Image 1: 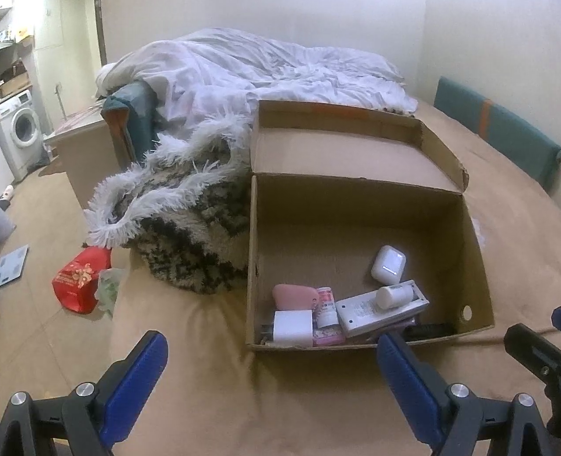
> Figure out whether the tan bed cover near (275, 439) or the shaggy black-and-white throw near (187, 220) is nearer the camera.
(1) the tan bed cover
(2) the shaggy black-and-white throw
1
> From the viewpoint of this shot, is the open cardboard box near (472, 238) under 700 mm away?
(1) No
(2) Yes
2
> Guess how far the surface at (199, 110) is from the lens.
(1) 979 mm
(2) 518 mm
2
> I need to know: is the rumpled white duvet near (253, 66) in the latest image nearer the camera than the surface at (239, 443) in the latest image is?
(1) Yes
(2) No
2
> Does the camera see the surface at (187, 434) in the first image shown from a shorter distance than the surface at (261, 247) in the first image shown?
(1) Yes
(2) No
1
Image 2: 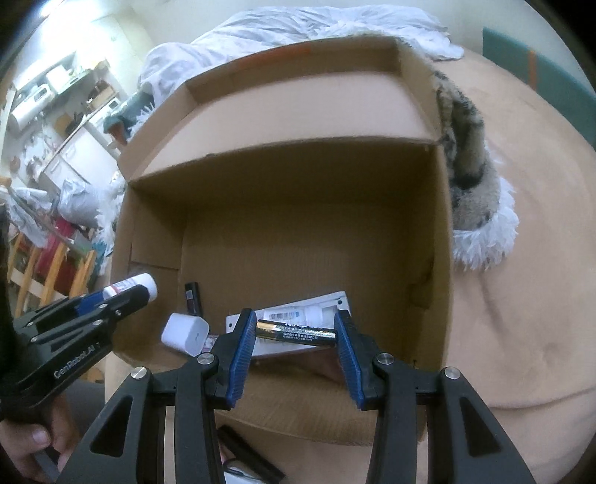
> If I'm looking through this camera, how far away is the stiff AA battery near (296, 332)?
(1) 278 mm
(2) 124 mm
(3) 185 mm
2
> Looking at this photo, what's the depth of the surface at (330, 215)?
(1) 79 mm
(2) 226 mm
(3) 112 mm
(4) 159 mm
2
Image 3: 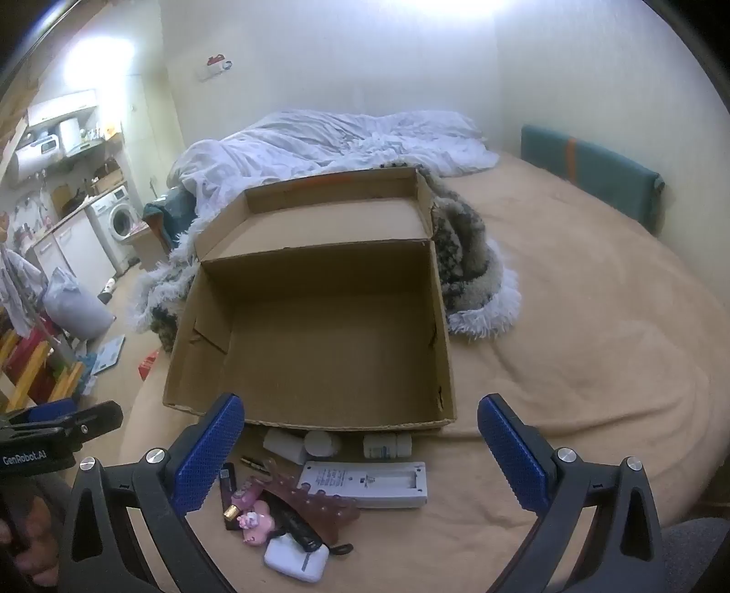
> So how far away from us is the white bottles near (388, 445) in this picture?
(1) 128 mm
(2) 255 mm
2
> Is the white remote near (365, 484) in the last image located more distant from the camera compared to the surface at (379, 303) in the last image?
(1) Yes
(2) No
2
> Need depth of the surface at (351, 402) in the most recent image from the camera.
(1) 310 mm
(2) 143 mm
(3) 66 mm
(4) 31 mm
1
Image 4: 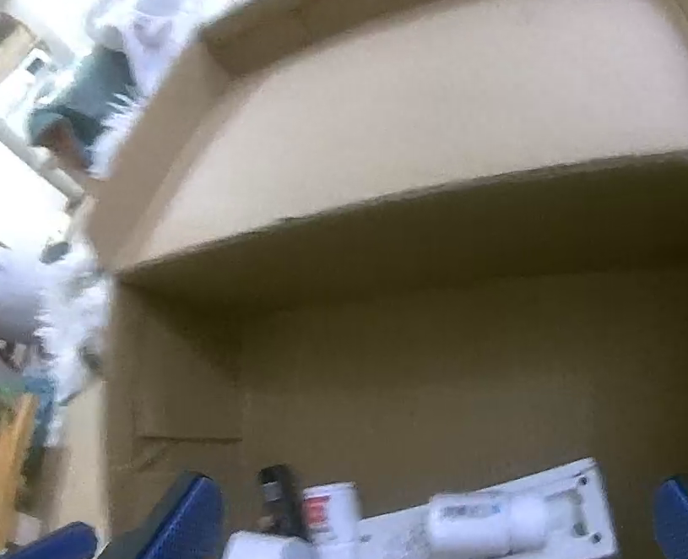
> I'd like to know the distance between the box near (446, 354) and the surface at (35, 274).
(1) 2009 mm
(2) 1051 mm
1
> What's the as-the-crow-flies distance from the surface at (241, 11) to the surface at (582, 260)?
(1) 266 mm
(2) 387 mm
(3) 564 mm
1
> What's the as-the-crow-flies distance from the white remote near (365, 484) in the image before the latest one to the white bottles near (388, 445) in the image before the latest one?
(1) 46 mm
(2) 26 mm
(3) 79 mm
1
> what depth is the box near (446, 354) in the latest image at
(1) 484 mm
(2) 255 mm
2
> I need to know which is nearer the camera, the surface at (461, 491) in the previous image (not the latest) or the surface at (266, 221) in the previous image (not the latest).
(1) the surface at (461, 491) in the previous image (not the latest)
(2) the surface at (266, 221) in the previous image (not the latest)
1
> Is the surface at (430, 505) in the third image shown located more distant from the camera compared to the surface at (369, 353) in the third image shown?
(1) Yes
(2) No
2
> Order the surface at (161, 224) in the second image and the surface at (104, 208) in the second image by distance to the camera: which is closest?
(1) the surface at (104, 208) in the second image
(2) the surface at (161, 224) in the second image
2
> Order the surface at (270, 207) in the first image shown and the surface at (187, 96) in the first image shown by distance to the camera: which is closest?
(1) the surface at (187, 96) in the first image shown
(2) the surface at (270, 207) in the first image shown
2
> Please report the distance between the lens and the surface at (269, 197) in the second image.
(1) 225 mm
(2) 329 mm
1
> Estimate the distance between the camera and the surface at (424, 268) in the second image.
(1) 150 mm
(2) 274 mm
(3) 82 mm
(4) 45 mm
1
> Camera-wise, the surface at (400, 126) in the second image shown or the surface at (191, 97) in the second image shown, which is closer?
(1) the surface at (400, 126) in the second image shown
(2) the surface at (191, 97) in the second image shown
1
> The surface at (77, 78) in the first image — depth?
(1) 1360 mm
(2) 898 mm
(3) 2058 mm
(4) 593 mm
3
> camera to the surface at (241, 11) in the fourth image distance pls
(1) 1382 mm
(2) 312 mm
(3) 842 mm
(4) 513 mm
2
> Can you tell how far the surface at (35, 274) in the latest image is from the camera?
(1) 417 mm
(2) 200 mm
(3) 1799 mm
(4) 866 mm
3
